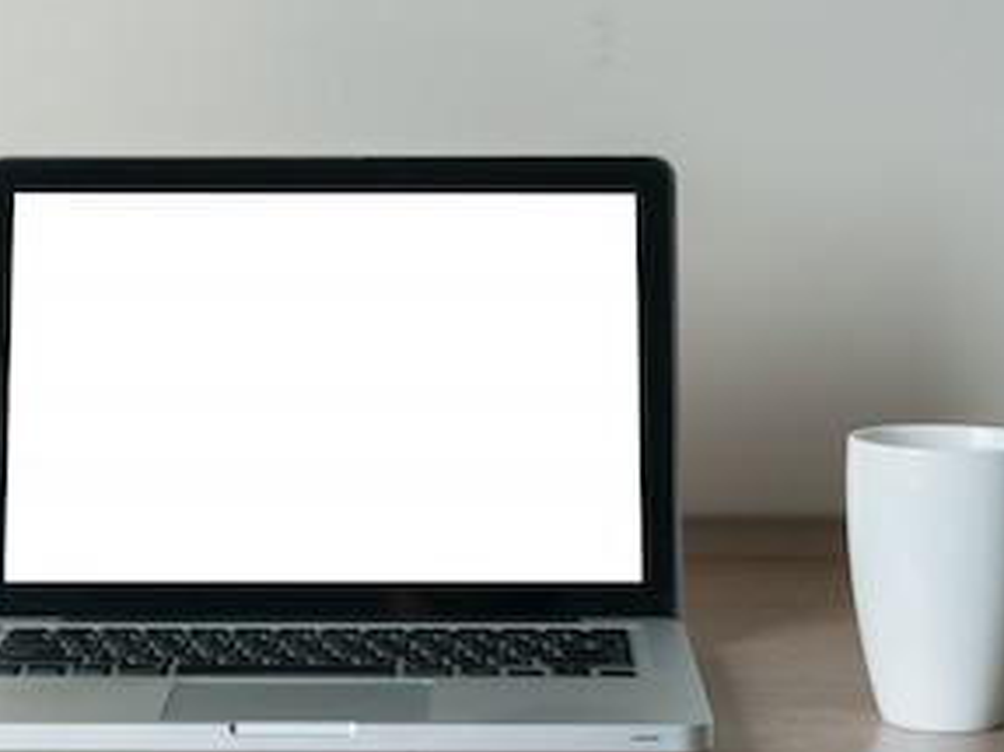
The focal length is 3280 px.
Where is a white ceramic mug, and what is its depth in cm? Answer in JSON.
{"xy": [956, 564], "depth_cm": 136.1}
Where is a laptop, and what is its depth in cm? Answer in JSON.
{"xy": [323, 466], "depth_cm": 151.1}
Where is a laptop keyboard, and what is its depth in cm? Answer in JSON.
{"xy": [309, 648], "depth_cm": 143.5}
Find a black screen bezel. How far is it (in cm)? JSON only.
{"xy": [334, 596], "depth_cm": 149.6}
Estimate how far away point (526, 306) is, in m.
1.523
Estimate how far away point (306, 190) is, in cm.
153.1
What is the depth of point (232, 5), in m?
1.701
